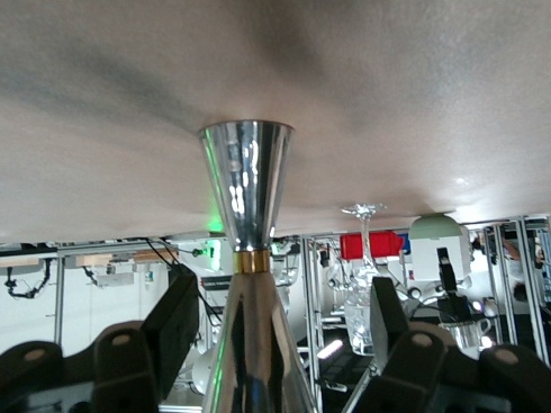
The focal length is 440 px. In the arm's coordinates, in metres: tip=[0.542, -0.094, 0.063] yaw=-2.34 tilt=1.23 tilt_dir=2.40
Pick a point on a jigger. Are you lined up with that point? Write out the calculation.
Jigger: pixel (258, 376)
Spot straight below the gripper: (278, 244)
Offset right in the picture: about -0.008 m
Offset up in the picture: about 0.020 m, ignoring height (the point only appears below the landing spot because of the viewpoint)
Picture right, in the arm's axes = (cos(yaw), sin(yaw)) = (cos(-2.34), sin(-2.34)) = (-0.696, -0.718)
Picture up, in the arm's axes = (-sin(yaw), cos(yaw)) = (0.718, -0.696)
Move = offset right * picture right + offset up * picture up = -0.008 * (-0.696, -0.718) + 0.020 * (0.718, -0.696) = (0.020, -0.008) m
Target = tip + move = (0.542, -0.094) + (0.020, -0.008) = (0.562, -0.102) m
Distance to move = sqrt(0.020^2 + (-0.008)^2) = 0.022 m
Lined up (within 0.02 m)? 0.022 >= 0.02, so no
